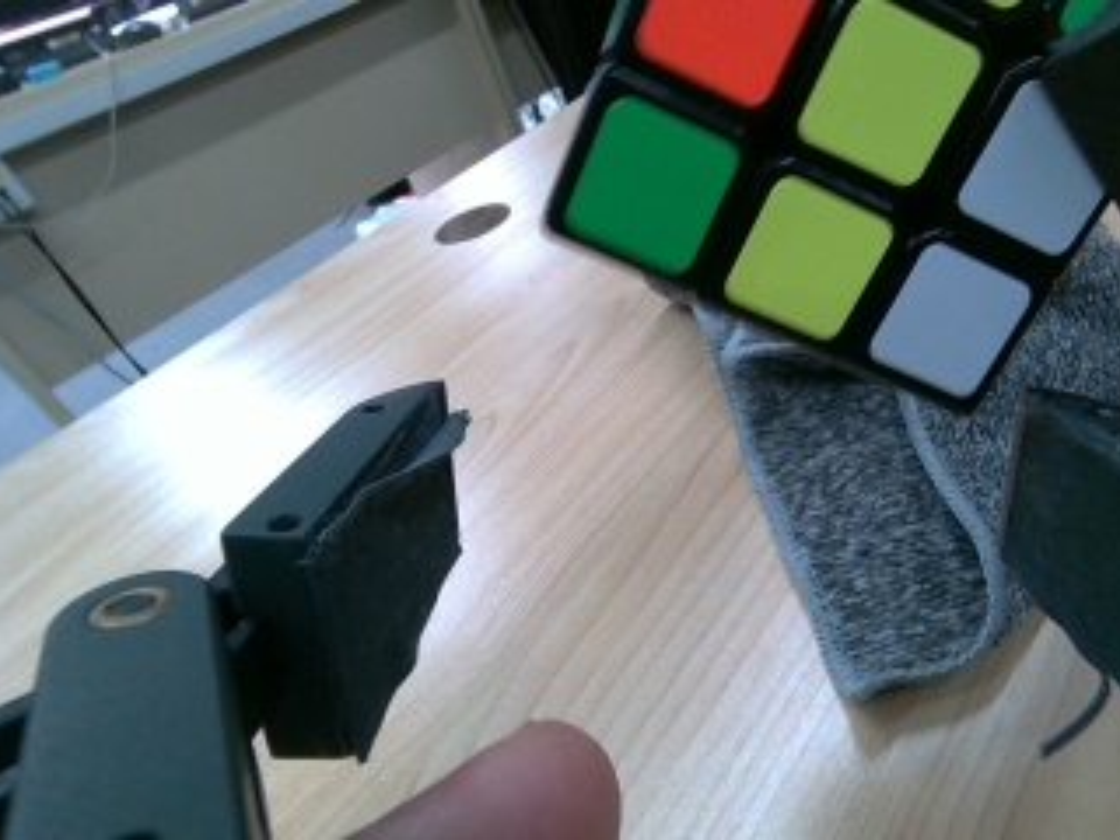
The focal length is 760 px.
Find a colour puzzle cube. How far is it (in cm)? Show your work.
Pixel: (827, 166)
Endpoints: (551, 203), (1100, 203)
Span in the image = 1100 - 551 = 549 px
Real span ~ 6.3 cm
Depth = focal length * real span / span in the image = 760 * 6.3 / 549 = 8.7 cm
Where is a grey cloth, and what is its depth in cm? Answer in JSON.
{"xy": [880, 467], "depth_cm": 22.0}
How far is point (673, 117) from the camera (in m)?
0.087
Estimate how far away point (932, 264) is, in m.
0.090
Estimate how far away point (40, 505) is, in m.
0.340
